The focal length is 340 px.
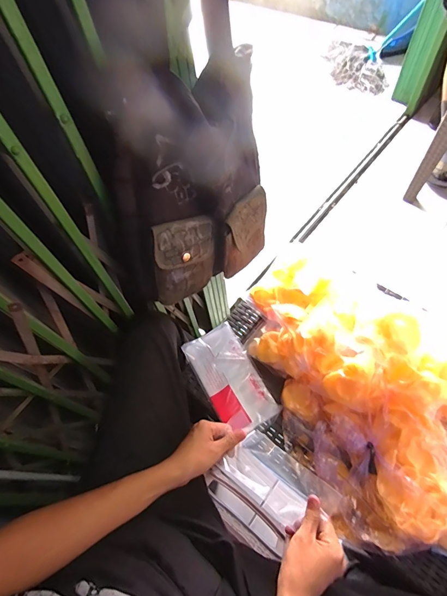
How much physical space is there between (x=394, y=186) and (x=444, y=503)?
130.7cm

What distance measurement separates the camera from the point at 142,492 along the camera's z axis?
45.6 cm

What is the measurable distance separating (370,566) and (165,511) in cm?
62.7

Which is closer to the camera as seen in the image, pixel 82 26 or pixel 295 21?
pixel 82 26

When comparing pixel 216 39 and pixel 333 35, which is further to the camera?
pixel 333 35

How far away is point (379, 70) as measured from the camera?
1806mm

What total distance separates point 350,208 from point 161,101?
1184 millimetres

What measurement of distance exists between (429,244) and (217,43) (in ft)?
3.968

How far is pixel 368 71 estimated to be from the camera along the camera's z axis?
181.6 centimetres

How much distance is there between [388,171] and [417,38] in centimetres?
59.2

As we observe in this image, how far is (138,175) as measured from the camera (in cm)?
45.6

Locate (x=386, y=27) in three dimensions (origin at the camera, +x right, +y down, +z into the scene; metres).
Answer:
(0.945, -1.572, 1.984)

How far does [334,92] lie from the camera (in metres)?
1.827

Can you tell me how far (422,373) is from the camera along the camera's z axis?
0.512 m

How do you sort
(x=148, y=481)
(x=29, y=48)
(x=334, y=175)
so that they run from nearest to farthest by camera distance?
(x=29, y=48), (x=148, y=481), (x=334, y=175)

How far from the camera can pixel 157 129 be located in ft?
1.403

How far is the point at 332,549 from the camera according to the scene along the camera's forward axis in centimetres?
43.1

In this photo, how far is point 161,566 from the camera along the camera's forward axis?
0.402 meters

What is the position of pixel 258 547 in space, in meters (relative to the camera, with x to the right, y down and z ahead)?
(0.057, 0.414, 0.566)

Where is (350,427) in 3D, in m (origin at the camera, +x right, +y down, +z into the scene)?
(0.206, 0.211, 0.555)

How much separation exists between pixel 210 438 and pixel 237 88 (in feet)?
1.670

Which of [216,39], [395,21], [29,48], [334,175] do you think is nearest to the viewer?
[29,48]
